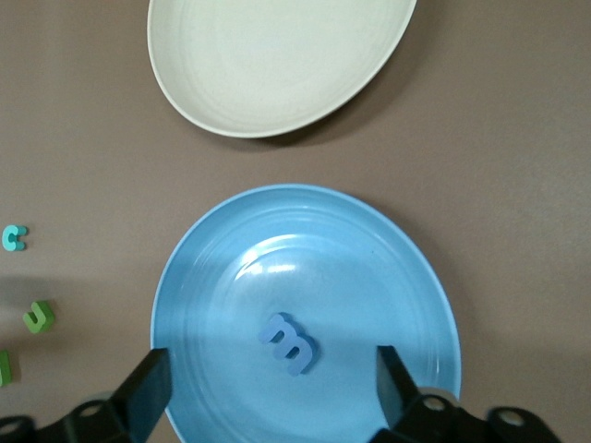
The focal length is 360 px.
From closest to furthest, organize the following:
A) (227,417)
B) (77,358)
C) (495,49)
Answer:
(495,49) < (227,417) < (77,358)

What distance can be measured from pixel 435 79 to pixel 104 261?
29.9 cm

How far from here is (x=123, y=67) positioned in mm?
322

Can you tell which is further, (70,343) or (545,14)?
(70,343)

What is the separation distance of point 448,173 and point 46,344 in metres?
0.375

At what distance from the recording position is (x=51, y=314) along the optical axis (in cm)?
32.9

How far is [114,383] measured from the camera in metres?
0.299

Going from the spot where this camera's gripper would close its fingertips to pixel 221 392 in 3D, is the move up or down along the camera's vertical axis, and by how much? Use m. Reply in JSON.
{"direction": "down", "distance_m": 0.060}

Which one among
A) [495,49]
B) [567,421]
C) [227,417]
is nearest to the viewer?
[567,421]

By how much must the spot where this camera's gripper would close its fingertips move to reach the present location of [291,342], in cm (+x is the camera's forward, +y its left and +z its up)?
(7.1, -0.7, -1.9)

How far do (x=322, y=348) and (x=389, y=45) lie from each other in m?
0.197

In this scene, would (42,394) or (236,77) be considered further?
(42,394)

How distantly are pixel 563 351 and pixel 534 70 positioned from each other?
0.159m

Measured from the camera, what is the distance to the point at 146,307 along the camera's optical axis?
0.960 feet

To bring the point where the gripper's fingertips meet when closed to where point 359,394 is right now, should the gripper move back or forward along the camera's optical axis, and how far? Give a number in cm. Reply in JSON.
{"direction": "forward", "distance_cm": 5.8}

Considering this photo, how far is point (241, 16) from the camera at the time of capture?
10.98 inches

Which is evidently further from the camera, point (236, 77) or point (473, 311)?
point (236, 77)

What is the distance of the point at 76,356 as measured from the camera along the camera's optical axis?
0.316m

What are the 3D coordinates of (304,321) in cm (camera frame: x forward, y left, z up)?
(23.9, -0.4, -6.6)

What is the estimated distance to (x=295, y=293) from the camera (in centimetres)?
24.3

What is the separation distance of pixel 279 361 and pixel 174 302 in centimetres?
8.7

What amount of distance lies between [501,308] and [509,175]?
7.7 centimetres

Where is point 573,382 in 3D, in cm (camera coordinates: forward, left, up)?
(18.9, -14.7, -8.5)

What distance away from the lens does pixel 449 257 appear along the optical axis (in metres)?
0.215

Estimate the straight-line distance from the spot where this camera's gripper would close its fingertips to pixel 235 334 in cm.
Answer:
10.0

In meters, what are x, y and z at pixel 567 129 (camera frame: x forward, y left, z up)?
(0.199, -0.152, 0.052)

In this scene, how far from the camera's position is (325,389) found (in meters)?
0.230
